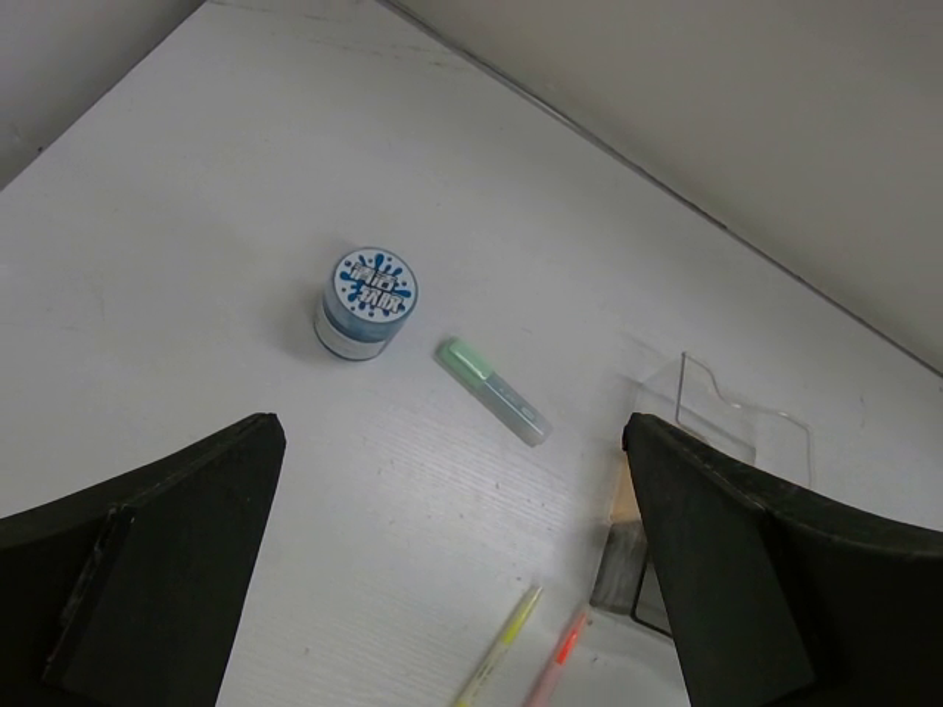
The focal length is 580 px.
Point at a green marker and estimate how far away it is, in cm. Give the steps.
Location: (463, 361)
Endpoints: (444, 342), (543, 441)
Apparent size = sqrt((543 - 444)**2 + (441 - 342)**2) = 140 px
True size ~ 12.0 cm
Depth = focal length * true size / apparent size = 580 * 12.0 / 140 = 49.7 cm
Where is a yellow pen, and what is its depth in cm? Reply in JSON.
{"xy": [525, 607], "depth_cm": 44.2}
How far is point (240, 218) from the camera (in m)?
0.461
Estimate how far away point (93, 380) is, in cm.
38.0
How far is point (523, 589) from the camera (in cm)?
44.7
